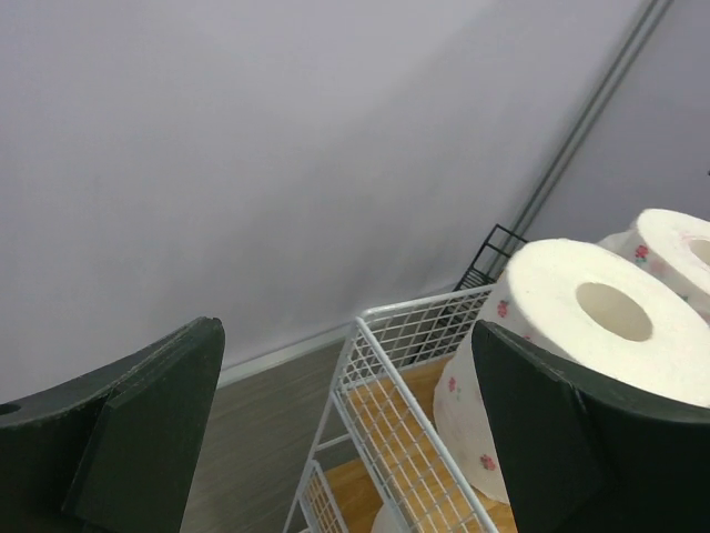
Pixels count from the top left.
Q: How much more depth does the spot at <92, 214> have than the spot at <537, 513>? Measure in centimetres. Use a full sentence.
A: The depth offset of the spot at <92, 214> relative to the spot at <537, 513> is 33.4 centimeters.
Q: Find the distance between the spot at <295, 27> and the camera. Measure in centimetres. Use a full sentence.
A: Seen from the camera, the spot at <295, 27> lies at a depth of 41.8 centimeters.
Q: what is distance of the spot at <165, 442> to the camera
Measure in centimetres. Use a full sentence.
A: The spot at <165, 442> sits 10.3 centimeters from the camera.
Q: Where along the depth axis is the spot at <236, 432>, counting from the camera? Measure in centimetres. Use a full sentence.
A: The camera sees the spot at <236, 432> at a depth of 66.1 centimeters.
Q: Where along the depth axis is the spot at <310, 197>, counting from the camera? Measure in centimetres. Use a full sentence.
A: The scene depth at the spot at <310, 197> is 58.3 centimeters.
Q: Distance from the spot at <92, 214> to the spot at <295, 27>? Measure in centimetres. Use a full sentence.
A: Measured in 3D, the distance from the spot at <295, 27> to the spot at <92, 214> is 27.2 centimeters.
